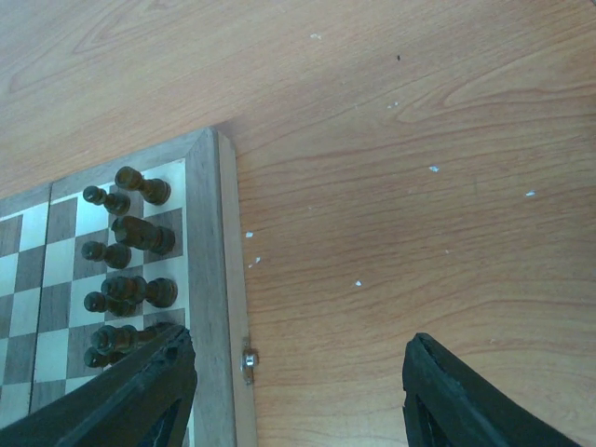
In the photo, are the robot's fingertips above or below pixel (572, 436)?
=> Above.
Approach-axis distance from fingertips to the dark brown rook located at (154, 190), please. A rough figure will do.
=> 5 inches.
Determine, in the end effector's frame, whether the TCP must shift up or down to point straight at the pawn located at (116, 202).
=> Down.
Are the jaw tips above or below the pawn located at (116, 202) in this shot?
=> Below.
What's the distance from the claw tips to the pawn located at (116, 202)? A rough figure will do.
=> 7 inches.
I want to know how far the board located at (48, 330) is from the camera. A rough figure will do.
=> 9 inches.
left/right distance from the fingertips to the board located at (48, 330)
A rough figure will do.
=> Left 7 inches.
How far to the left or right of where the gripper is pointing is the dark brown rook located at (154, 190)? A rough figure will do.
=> Left 4 inches.
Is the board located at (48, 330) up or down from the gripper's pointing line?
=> Down.
